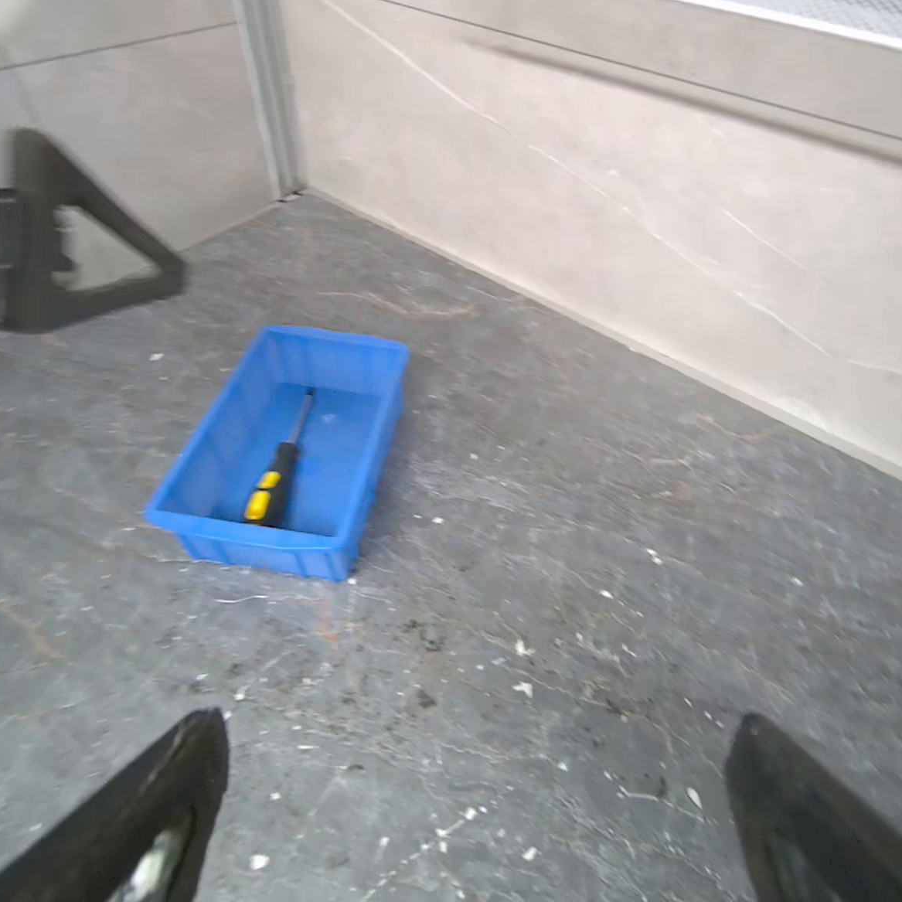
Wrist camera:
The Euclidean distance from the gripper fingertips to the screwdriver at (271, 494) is 340 millimetres.
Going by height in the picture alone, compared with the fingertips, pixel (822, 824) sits lower.
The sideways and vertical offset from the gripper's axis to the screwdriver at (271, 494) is 155 millimetres left and 127 millimetres down.
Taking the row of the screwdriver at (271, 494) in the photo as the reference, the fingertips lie below it.
